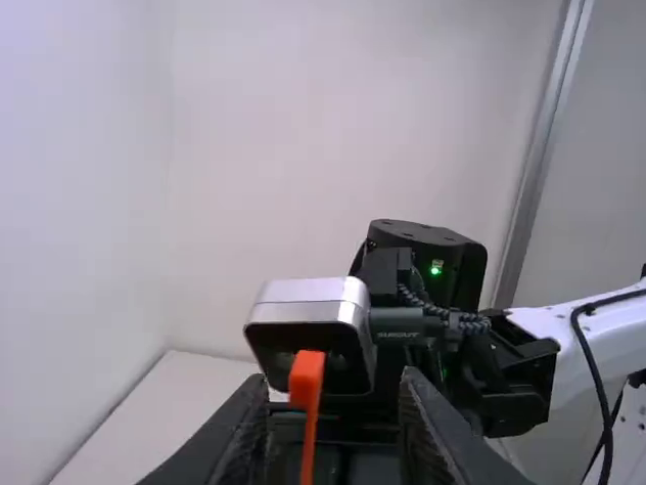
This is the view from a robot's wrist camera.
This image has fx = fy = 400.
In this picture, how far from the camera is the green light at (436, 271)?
around 22 cm

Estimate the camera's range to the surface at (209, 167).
around 90 cm

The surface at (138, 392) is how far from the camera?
around 85 cm

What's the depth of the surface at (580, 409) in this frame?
around 99 cm

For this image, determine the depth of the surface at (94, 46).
around 63 cm

